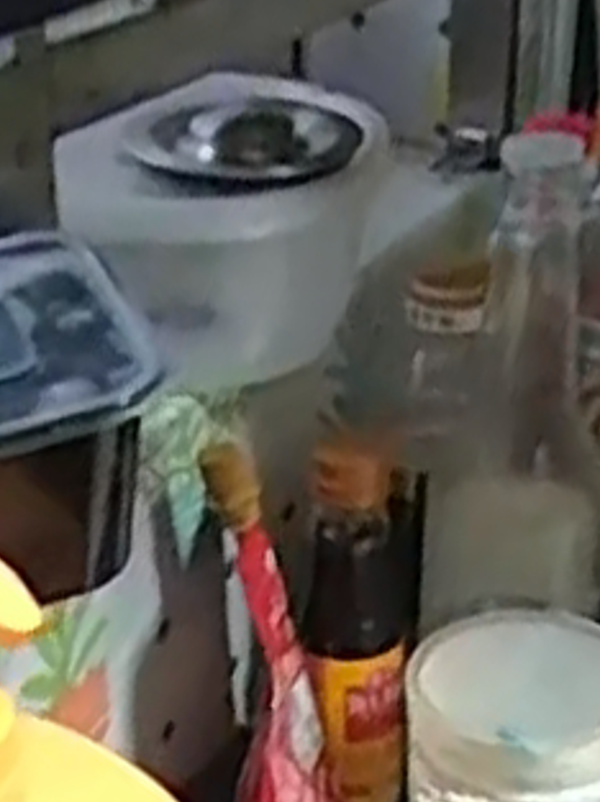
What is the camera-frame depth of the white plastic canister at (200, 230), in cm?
63.8
